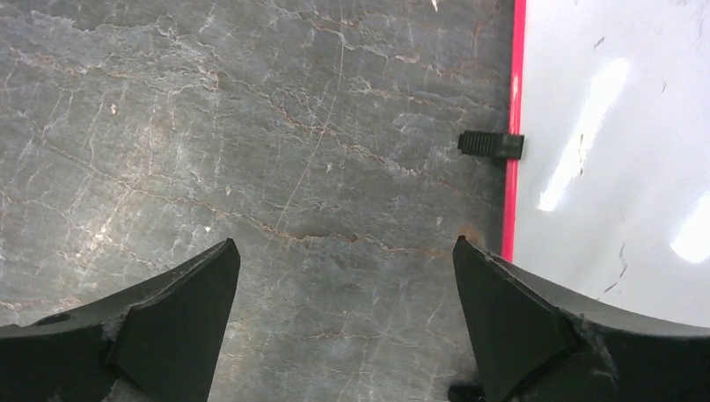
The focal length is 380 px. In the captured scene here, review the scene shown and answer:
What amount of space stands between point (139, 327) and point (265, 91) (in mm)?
158

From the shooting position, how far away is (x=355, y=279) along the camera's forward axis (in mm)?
223

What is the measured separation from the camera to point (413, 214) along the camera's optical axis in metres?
0.225

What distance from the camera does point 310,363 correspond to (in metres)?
0.222

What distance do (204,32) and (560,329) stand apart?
8.33 inches

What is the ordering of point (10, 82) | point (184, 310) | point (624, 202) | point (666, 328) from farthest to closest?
1. point (624, 202)
2. point (10, 82)
3. point (184, 310)
4. point (666, 328)

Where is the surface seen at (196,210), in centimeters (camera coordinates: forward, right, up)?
(20.8, -8.7, -0.5)

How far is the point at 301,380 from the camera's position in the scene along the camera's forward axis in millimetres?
222

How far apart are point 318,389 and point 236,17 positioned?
8.53 inches

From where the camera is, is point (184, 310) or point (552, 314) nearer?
point (552, 314)

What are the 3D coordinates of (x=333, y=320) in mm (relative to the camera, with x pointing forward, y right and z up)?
(223, -13, -70)

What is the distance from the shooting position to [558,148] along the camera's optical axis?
0.233 metres

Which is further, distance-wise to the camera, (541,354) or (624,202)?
(624,202)

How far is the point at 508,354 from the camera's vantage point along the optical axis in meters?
0.098

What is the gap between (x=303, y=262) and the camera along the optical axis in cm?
21.8

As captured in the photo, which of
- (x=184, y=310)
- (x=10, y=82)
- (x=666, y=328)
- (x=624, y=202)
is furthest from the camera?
(x=624, y=202)

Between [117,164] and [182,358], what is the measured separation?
0.480 ft

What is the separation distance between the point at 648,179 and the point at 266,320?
0.820ft

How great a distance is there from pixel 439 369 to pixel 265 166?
16.2 centimetres

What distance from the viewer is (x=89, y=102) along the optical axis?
19.8 centimetres

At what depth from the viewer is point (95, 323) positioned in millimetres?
68

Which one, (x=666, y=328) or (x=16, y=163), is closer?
(x=666, y=328)

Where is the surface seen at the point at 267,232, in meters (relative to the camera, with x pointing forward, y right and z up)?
(0.214, -0.050, -0.018)
